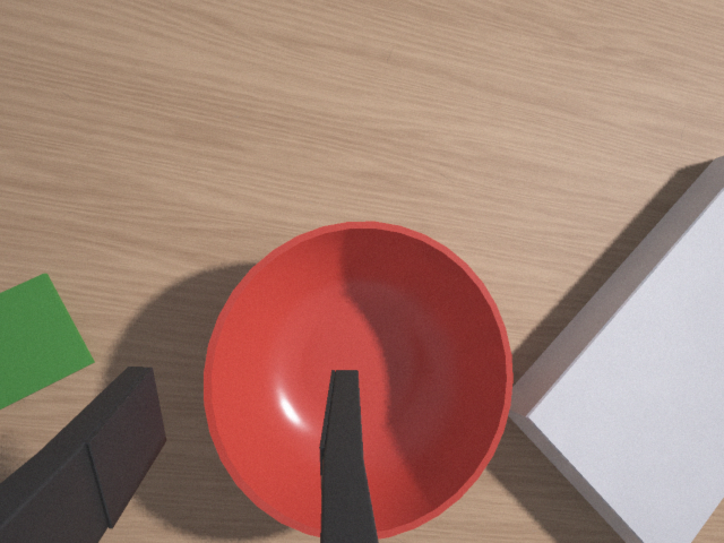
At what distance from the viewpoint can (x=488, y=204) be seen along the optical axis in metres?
0.247

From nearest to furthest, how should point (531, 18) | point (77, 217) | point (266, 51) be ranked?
point (77, 217) → point (266, 51) → point (531, 18)

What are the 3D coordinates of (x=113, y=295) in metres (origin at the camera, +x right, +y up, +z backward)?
(-0.115, -0.011, -0.207)

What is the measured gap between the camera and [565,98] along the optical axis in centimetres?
26.1

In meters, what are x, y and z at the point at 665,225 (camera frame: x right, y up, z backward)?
(0.175, 0.026, -0.257)

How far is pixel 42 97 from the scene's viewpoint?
207mm

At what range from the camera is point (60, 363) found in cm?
19.8

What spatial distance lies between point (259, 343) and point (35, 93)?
156 millimetres

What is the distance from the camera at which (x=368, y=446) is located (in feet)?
0.708

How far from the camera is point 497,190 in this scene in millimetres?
248

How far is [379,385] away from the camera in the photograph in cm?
22.4

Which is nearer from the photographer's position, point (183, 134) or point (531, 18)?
point (183, 134)

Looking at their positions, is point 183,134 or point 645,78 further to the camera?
point 645,78

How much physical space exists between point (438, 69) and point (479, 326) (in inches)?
5.65

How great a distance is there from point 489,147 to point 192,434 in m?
0.214

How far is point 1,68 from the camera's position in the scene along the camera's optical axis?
205 millimetres

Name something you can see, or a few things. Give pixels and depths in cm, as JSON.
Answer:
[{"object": "box", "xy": [643, 380], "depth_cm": 22.5}, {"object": "tile", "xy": [36, 339], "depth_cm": 19.7}, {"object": "bowl", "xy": [402, 358], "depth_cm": 22.7}]

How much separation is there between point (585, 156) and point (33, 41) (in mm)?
292
